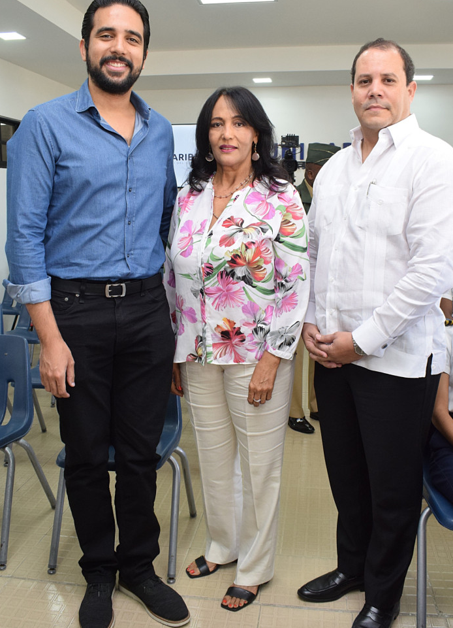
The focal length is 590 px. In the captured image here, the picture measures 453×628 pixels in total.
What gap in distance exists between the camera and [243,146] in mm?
1852

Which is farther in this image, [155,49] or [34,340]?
[155,49]

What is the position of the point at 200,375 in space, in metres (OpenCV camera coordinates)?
(-0.09, 0.20, 1.96)

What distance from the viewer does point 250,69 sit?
22.5ft

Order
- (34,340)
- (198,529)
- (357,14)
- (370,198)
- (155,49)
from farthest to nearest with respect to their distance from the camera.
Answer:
(155,49), (357,14), (34,340), (198,529), (370,198)

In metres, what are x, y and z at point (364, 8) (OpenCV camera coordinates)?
(1.26, -2.78, 5.43)

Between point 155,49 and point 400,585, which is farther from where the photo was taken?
point 155,49

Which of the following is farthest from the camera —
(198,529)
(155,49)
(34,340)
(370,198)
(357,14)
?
(155,49)

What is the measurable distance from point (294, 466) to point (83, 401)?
5.28ft

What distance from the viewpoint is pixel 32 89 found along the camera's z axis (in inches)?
262

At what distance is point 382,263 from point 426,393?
0.40 meters

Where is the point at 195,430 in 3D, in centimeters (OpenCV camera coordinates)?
(-11, 40, 204)

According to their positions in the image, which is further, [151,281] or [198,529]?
[198,529]

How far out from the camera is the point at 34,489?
9.49ft

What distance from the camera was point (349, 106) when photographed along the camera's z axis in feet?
25.5

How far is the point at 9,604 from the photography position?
6.70 feet

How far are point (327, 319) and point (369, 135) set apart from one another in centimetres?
55

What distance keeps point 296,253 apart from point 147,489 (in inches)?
37.0

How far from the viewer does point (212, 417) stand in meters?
2.00

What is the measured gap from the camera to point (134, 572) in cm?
202

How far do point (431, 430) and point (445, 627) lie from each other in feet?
2.11

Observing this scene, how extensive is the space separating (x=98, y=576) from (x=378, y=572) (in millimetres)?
930

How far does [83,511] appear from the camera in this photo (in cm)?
194
